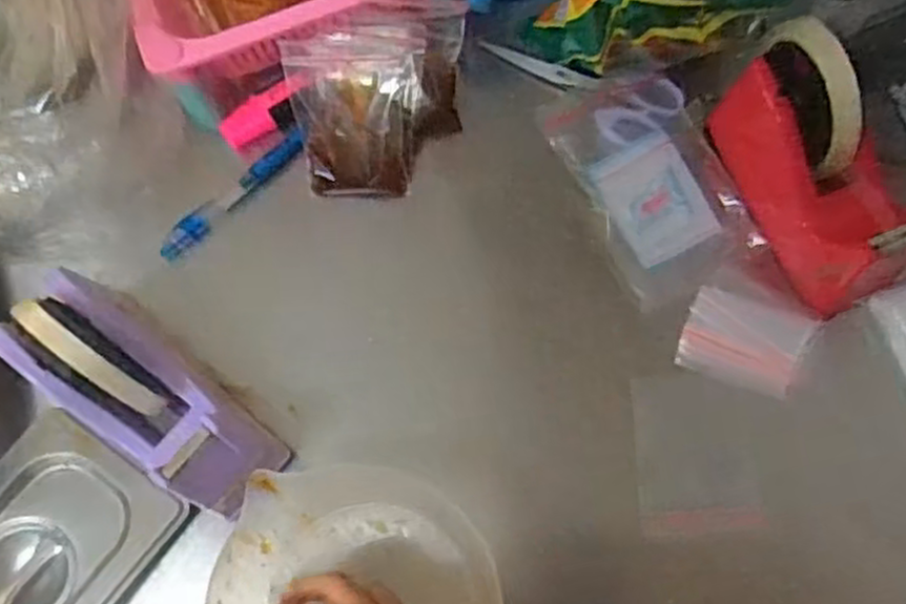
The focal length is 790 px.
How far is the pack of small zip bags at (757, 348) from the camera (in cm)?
49.0
